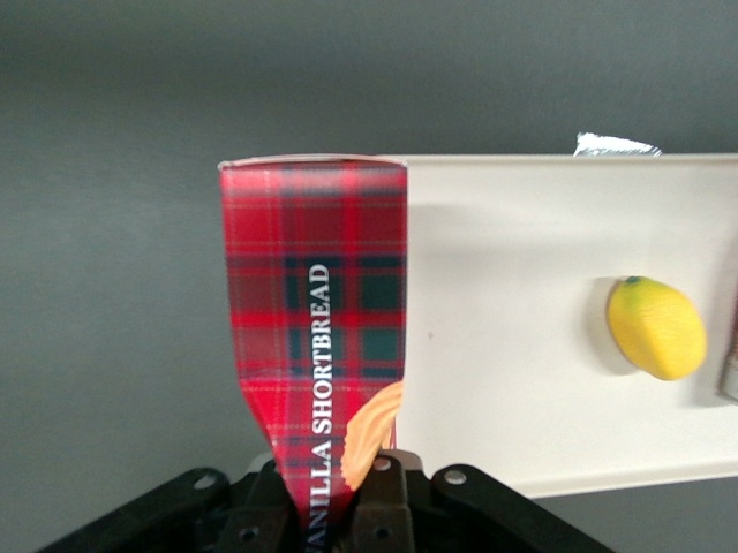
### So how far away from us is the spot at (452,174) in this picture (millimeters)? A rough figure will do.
Estimated at 322 millimeters.

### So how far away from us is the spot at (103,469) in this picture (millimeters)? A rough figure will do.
Estimated at 322 millimeters.

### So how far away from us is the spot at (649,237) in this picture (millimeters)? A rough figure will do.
Estimated at 349 millimeters.

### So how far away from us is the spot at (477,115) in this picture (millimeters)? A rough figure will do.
Estimated at 318 millimeters.

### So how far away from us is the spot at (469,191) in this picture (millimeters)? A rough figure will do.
Estimated at 326 millimeters.

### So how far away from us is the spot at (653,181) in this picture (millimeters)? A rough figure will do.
Estimated at 342 millimeters.

